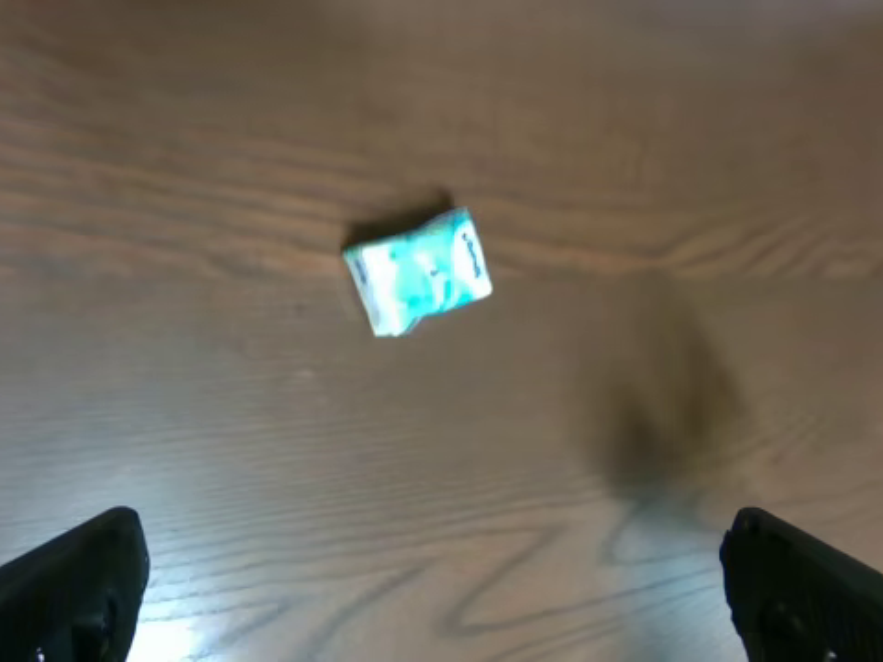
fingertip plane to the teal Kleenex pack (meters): 0.231
